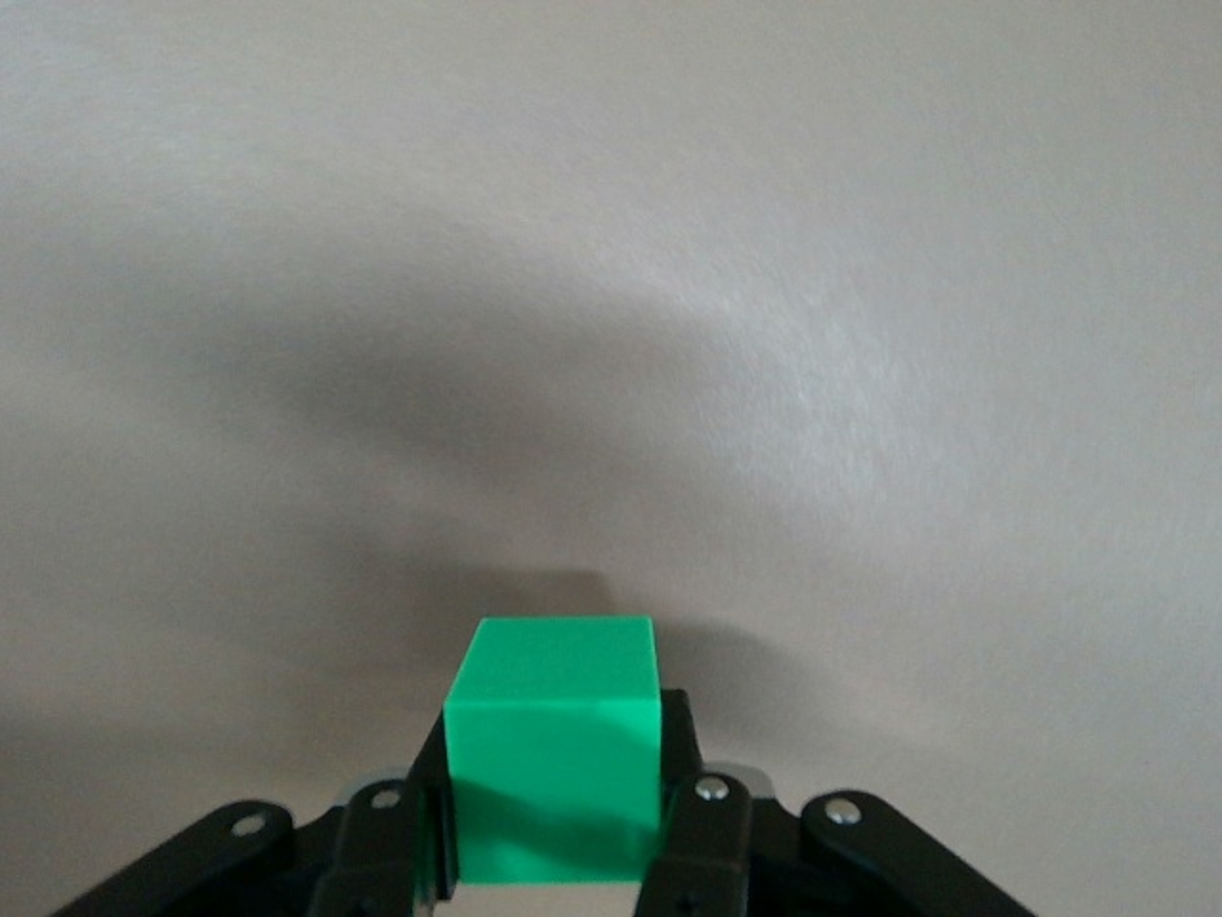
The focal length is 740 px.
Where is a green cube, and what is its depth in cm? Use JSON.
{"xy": [550, 767], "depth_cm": 12.0}
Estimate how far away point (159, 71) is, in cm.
15.8
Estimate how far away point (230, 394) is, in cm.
16.7
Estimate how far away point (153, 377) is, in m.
0.167
